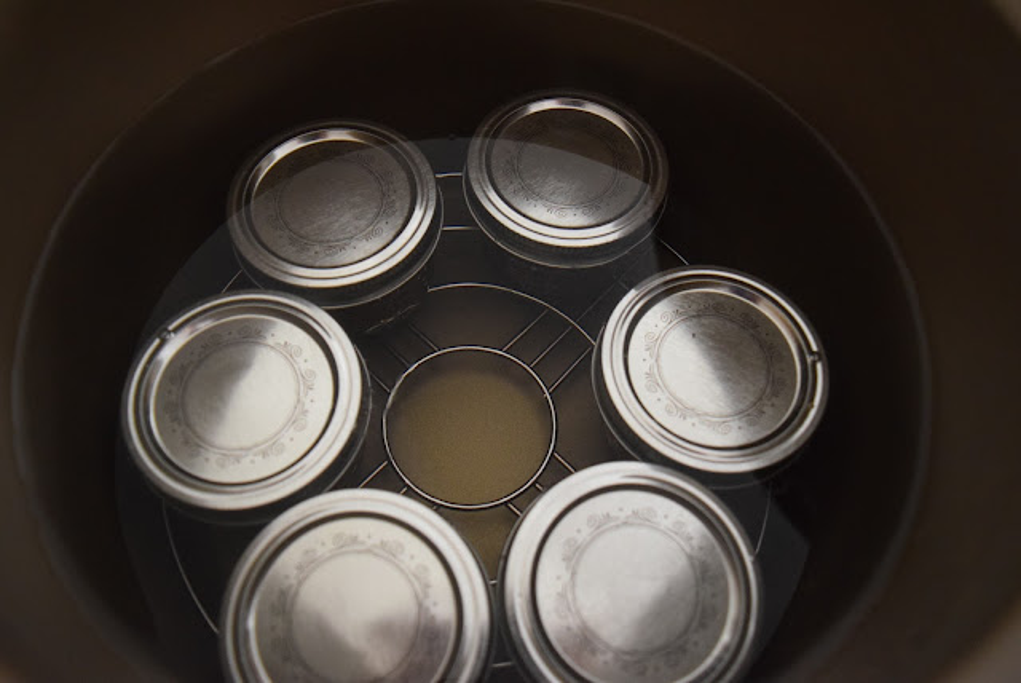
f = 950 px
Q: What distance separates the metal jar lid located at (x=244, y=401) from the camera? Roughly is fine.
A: roughly 27cm
